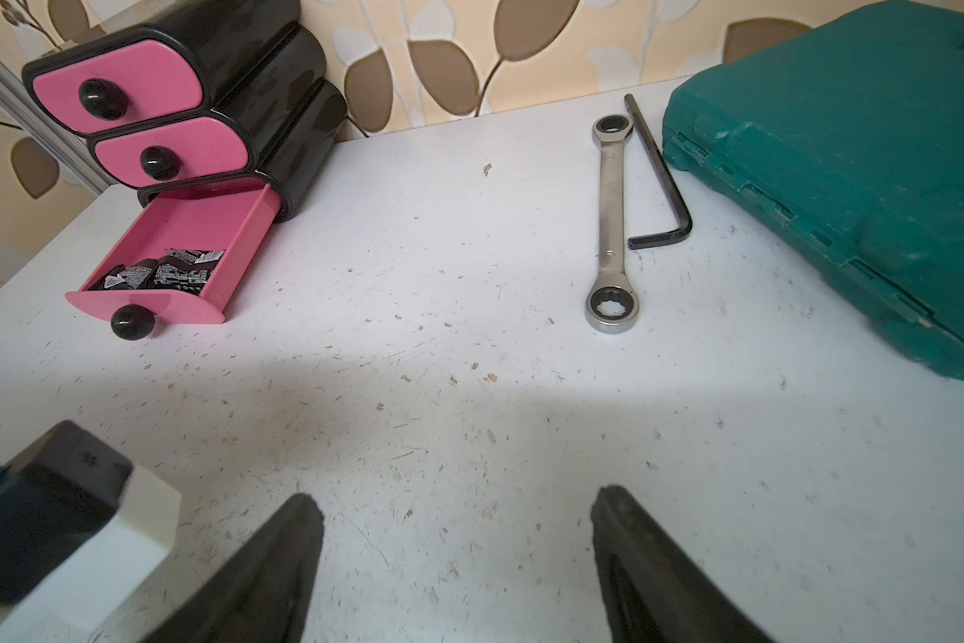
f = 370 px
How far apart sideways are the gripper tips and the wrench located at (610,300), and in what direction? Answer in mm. 109 mm to the right.
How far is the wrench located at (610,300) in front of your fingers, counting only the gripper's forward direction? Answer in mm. 171 mm.
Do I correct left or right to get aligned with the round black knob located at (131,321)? Left.
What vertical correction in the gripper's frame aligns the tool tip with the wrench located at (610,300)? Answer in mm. 27 mm down.
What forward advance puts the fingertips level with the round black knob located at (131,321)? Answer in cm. 22.9 cm.
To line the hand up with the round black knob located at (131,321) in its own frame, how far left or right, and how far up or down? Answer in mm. 289 mm to the left, then 76 mm down.
